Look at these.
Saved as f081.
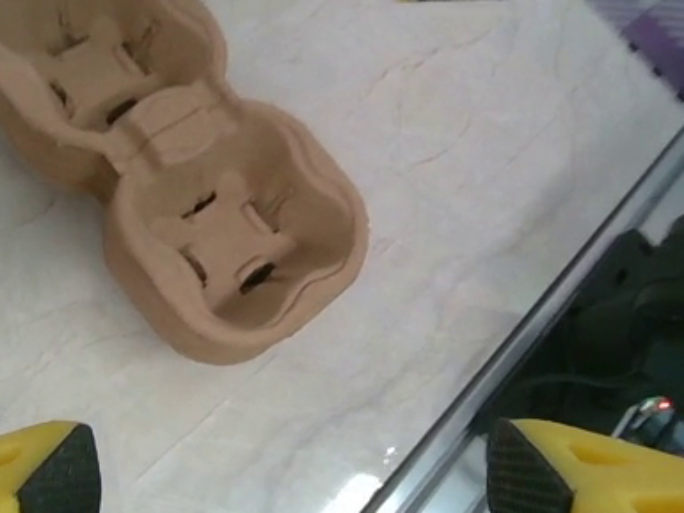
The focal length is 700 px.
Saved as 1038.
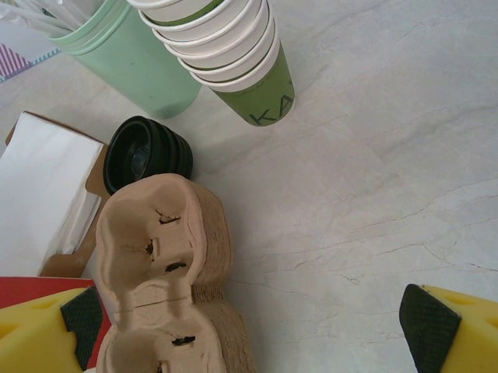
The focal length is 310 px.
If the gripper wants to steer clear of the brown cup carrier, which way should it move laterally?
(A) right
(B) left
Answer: A
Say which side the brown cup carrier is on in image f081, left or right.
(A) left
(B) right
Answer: A
